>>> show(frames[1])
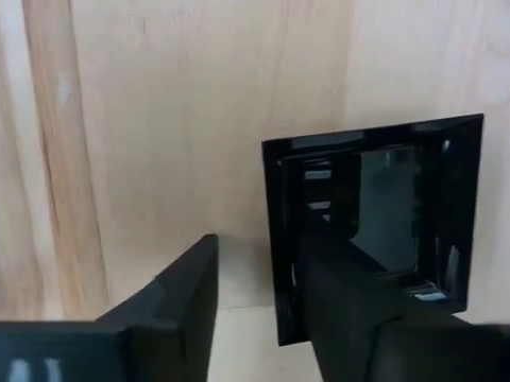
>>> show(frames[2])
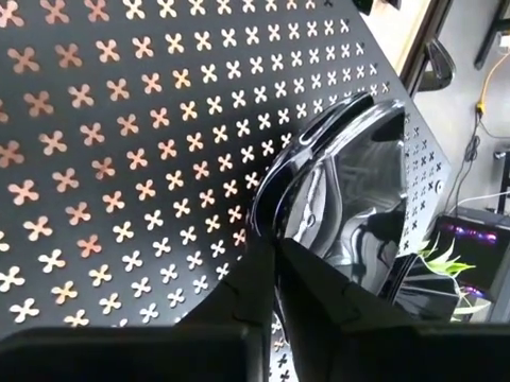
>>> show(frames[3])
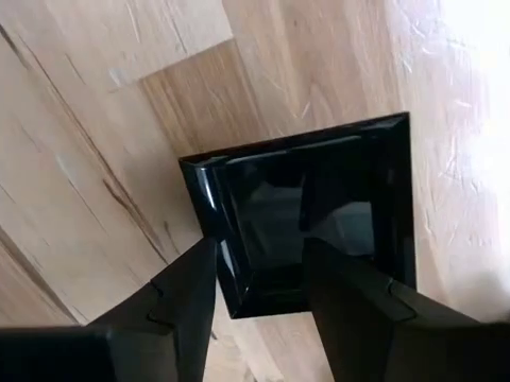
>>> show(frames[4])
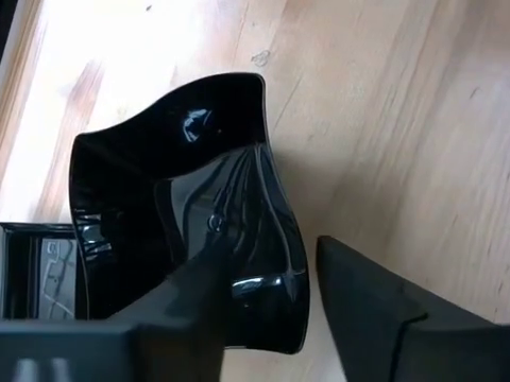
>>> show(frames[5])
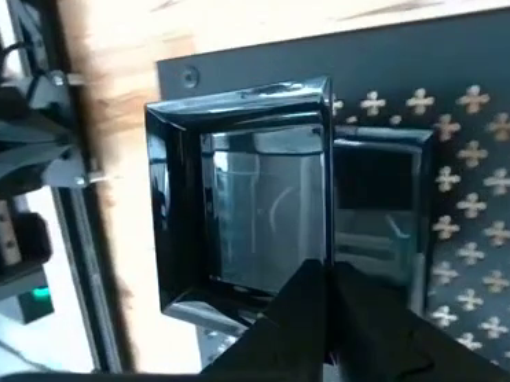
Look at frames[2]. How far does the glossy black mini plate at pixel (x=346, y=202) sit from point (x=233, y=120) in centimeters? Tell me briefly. Roughly 5.4 cm in a straight line.
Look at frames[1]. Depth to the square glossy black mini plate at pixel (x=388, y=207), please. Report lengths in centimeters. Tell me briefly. About 10.8 cm.
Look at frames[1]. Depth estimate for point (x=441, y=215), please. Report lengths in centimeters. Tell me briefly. About 10.9 cm from the camera.
